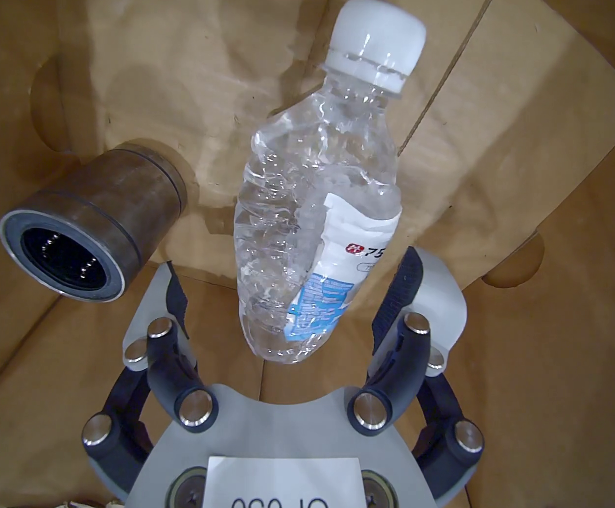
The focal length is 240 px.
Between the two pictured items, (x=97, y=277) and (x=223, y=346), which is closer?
(x=97, y=277)

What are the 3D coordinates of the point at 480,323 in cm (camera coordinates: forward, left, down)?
(18.1, -13.2, 5.4)

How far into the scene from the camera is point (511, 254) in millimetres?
168

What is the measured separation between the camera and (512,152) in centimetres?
11.8

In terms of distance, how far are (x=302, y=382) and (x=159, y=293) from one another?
4.54 inches

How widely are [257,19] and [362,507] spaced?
155 millimetres

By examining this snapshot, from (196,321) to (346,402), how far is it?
131 millimetres

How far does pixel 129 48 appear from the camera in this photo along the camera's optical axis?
9.1 cm

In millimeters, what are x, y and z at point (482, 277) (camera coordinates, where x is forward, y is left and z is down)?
(186, -138, 19)

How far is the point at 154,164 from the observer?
0.12m

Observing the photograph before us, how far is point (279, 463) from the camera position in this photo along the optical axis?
50mm

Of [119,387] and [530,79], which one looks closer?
[119,387]

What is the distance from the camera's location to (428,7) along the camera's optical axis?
83 mm

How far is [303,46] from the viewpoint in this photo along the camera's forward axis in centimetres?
9.4

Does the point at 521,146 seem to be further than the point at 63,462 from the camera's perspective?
Yes

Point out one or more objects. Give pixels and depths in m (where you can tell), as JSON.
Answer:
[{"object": "bearing bore", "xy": [91, 227], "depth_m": 0.078}, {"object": "clear water bottle", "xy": [316, 203]}]

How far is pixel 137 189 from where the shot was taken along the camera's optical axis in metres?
0.10

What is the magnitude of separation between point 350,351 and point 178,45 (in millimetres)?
219
